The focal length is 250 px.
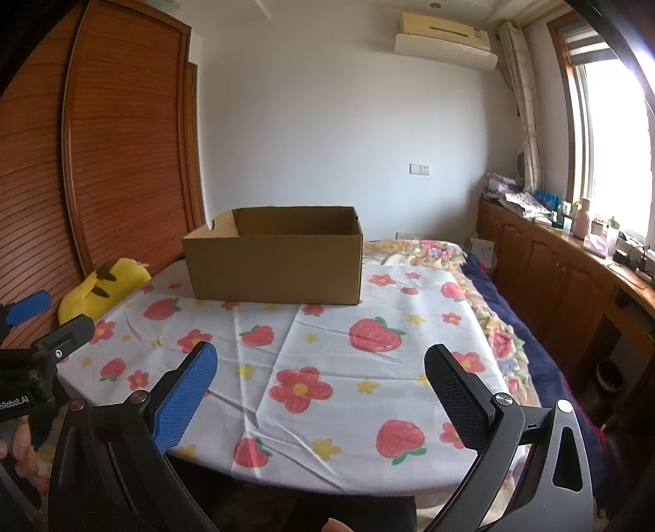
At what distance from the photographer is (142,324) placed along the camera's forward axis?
354 mm

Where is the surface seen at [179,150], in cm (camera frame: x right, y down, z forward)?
(-70.5, -60.6, 102.4)

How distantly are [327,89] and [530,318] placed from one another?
7.237ft

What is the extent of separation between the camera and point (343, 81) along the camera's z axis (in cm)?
160.2

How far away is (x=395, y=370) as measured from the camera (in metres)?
0.279

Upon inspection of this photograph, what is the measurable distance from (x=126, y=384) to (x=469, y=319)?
0.520 metres

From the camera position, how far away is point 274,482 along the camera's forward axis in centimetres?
15.7

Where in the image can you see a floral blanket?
[503,327]

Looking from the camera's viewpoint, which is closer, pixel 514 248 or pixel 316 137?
pixel 514 248

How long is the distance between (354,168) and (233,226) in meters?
1.595

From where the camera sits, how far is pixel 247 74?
1633 mm

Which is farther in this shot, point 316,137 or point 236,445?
point 316,137

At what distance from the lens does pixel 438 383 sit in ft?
0.293

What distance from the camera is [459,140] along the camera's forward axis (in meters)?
1.663

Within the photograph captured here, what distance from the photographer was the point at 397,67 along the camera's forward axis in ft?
4.844

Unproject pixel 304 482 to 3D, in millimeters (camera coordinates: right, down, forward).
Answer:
(-13, 178, 157)

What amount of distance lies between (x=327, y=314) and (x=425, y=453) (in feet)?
0.849

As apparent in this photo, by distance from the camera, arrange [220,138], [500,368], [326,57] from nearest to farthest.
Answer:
1. [500,368]
2. [326,57]
3. [220,138]
